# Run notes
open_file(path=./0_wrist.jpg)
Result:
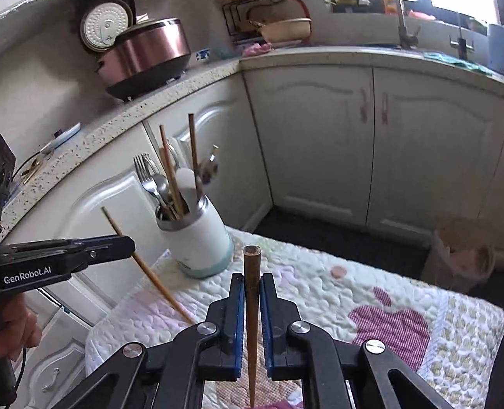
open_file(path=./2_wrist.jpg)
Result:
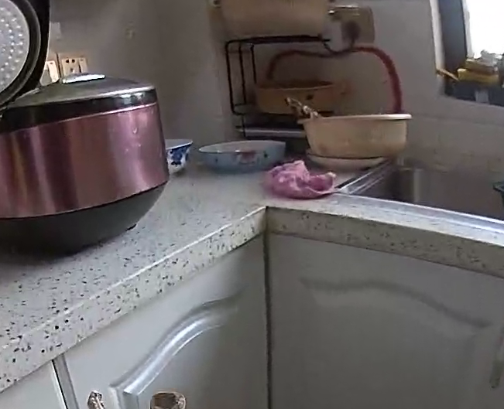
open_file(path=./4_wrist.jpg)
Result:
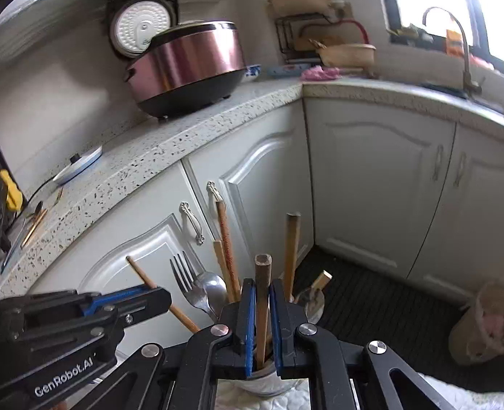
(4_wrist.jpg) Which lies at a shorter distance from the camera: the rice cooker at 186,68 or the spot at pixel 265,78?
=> the rice cooker at 186,68
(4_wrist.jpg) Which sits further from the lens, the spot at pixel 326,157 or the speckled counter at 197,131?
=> the spot at pixel 326,157
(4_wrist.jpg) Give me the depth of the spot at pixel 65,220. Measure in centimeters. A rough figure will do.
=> 23 cm
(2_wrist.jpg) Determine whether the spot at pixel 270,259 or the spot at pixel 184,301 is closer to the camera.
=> the spot at pixel 184,301
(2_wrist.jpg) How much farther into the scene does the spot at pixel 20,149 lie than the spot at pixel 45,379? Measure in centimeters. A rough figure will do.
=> 8 cm
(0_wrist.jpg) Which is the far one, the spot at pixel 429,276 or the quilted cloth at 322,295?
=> the spot at pixel 429,276
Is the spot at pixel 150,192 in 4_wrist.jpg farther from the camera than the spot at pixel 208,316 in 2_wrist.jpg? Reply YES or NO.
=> NO
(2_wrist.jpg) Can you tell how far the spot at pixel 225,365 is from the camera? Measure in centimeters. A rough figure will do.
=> 75 cm
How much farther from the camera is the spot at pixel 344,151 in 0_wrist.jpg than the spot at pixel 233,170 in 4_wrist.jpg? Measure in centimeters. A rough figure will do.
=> 30 cm
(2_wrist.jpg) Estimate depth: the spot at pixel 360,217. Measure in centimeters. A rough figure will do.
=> 69 cm
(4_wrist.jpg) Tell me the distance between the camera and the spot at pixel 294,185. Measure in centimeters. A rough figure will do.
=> 72 cm
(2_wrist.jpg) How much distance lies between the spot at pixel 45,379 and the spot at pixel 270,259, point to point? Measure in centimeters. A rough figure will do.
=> 46 cm
